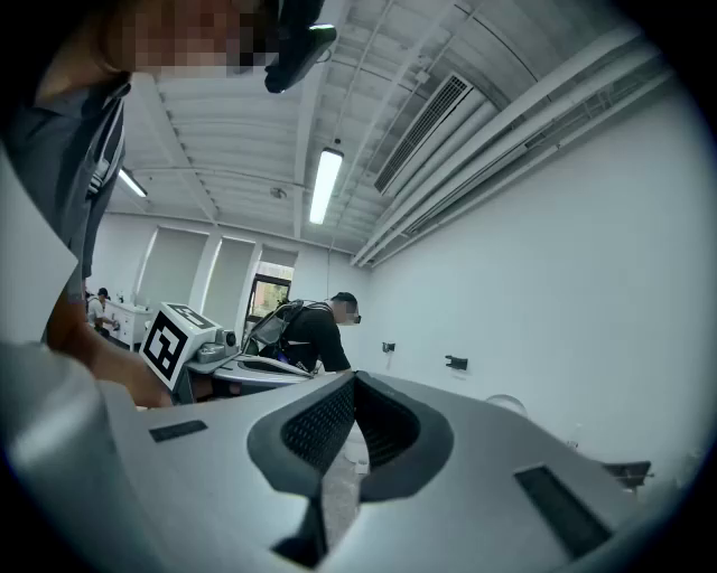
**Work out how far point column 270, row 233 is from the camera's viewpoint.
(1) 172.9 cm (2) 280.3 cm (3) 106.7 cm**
(2) 280.3 cm

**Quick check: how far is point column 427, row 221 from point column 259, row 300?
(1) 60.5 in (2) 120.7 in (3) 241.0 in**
(2) 120.7 in

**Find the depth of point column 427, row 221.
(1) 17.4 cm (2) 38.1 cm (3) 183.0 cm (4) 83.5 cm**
(3) 183.0 cm

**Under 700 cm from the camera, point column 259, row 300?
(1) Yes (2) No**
(1) Yes

